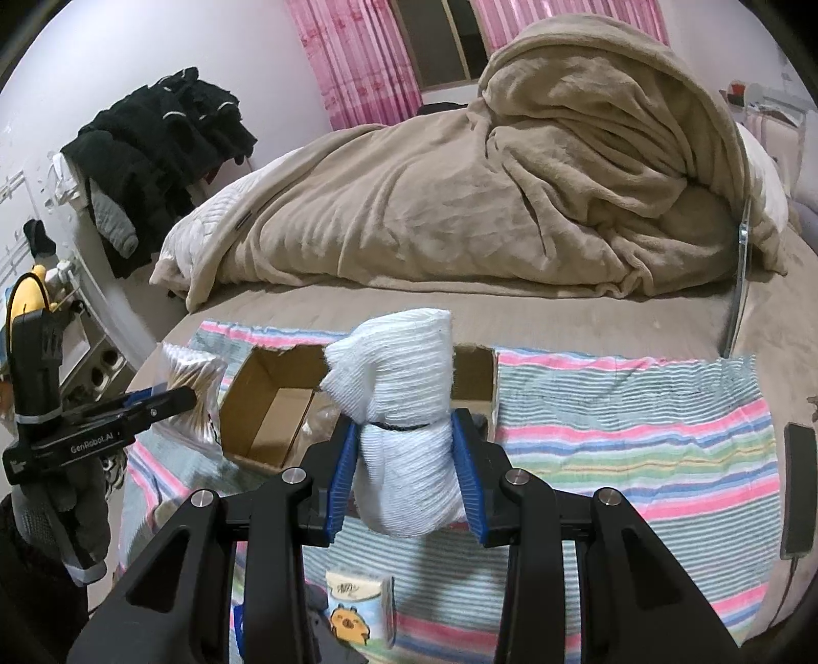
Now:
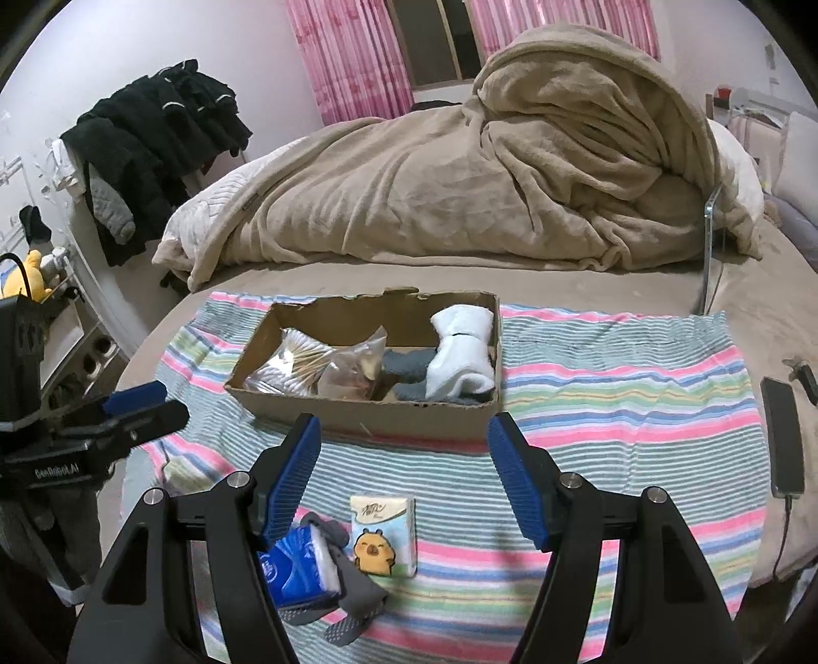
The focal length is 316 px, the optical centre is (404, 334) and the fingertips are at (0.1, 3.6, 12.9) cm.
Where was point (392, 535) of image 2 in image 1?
[366, 614]
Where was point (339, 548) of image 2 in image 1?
[319, 613]
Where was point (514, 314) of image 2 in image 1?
[519, 361]
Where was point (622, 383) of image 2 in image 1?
[636, 452]
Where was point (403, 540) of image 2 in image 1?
[377, 619]
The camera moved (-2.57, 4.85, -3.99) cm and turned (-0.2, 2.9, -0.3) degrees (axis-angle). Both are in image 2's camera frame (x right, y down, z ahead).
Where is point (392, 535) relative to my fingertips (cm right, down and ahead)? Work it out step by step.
In image 1: (366, 614)
Lens distortion: too large to triangulate
Estimated depth ≈ 19.0 cm
Right of the camera ≈ -0.8 cm
Down from the camera ≈ 14.2 cm
Offset = (right, down, depth) - fingertips = (-0.8, 14.2, 19.0) - (0.1, 3.6, 12.9) = (-0.9, 10.6, 6.1) cm
Is that point where the fingertips would close? no
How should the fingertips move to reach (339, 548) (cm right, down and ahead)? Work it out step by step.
In image 1: (319, 613)
Lens distortion: too large to triangulate
Estimated depth ≈ 21.2 cm
Right of the camera ≈ -5.3 cm
Down from the camera ≈ 17.6 cm
Offset = (right, down, depth) - fingertips = (-5.3, 17.6, 21.2) - (0.1, 3.6, 12.9) = (-5.4, 14.0, 8.3) cm
Is that point where the fingertips would close? no
